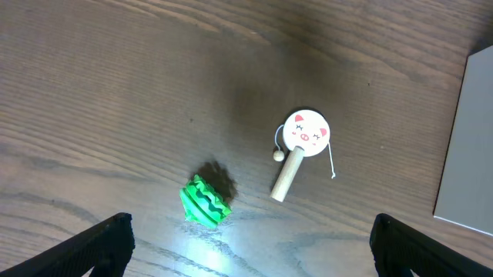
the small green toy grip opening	46 mm
